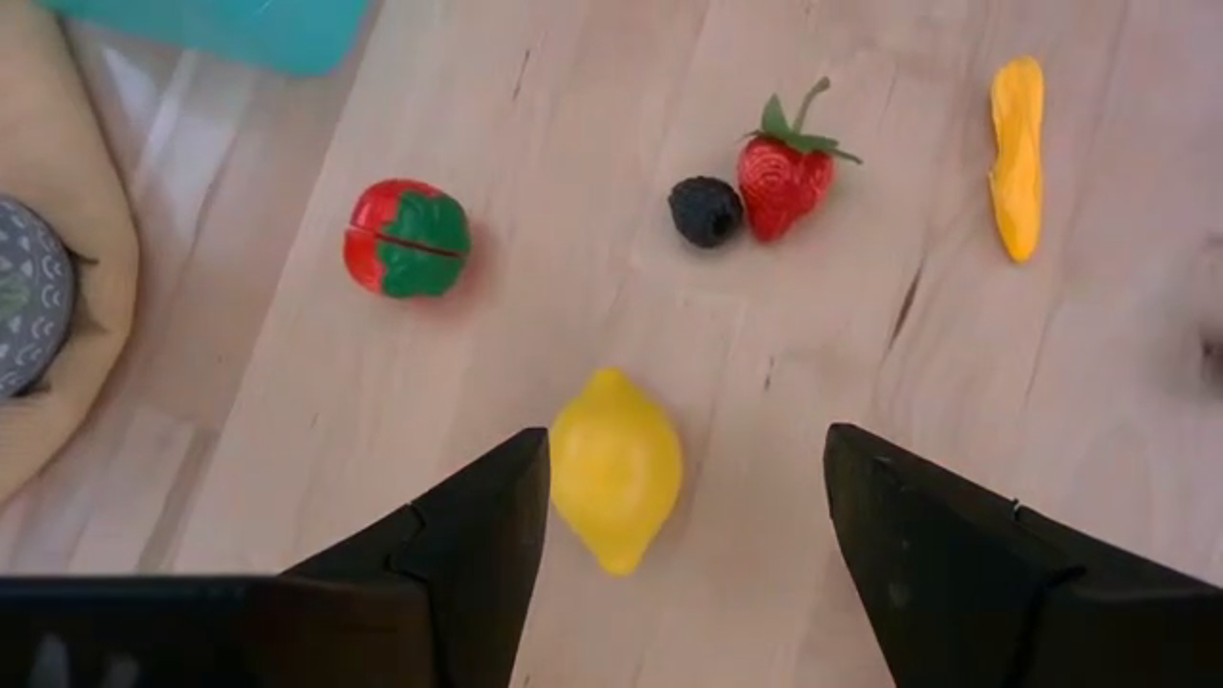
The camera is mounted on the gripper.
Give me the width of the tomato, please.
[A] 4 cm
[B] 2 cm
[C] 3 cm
[A]
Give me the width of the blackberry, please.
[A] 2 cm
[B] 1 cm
[A]
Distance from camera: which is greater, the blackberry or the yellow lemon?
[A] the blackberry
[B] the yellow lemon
[A]
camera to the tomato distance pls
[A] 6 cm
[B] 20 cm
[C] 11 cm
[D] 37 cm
[B]
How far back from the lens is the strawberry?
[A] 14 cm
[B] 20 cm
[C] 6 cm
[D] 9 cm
[B]
